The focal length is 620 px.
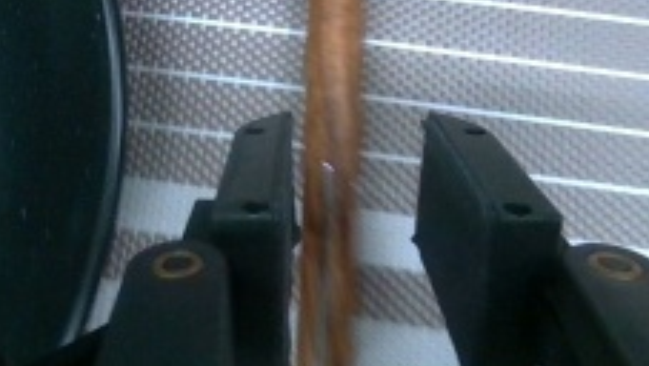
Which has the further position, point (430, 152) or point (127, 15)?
point (127, 15)

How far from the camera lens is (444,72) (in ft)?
0.46

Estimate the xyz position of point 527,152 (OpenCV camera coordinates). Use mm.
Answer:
(44, -7, 137)

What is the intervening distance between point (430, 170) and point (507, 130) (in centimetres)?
4.6

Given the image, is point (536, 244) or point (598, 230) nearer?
point (536, 244)

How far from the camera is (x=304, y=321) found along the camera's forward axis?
0.13m

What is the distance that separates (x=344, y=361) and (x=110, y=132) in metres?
0.07

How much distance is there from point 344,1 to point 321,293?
6.2cm

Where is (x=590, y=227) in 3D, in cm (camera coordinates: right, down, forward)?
(5.6, 0.9, 13.5)

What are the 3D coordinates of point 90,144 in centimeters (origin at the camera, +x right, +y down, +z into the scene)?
(-4.4, -0.7, 11.4)

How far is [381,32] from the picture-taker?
140 millimetres

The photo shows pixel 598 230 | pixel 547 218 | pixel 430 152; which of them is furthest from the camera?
pixel 598 230

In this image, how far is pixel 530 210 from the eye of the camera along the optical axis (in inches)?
3.02

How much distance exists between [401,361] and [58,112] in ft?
0.28

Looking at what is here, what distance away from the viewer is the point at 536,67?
13.9 cm

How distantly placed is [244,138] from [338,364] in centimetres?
5.8

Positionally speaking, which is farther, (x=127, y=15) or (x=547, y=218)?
(x=127, y=15)

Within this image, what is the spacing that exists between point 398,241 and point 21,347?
0.08 meters

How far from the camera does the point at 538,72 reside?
5.47 inches

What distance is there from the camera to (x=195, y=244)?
7.4 cm

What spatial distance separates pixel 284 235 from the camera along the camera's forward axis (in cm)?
7.7

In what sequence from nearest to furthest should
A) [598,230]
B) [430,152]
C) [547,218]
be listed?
1. [547,218]
2. [430,152]
3. [598,230]

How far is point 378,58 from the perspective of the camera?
0.14 meters
